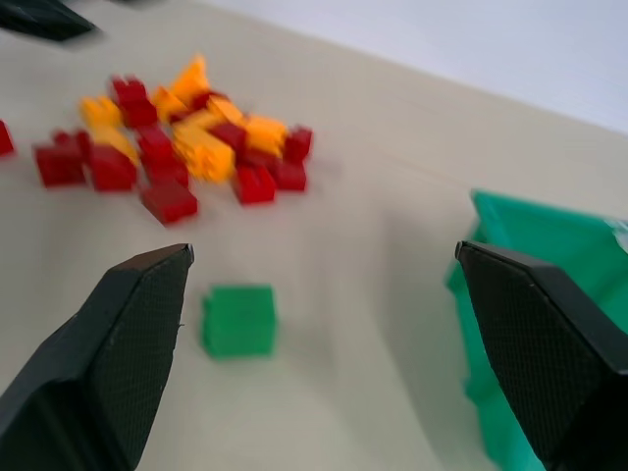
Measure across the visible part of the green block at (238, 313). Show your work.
True size ~ 4.3 cm
Edges: (238, 285), (238, 357)
Size in pixels = 357 - 285 = 72 px
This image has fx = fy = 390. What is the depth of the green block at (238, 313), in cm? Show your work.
Distance = focal length * true size / size in pixels = 390 * 4.3 / 72 = 23.3 cm
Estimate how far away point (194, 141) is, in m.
0.35
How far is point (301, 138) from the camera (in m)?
0.39
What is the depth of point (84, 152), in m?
0.33
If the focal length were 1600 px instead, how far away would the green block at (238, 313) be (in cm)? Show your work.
Distance = focal length * true size / size in pixels = 1600 * 4.3 / 72 = 95.6 cm
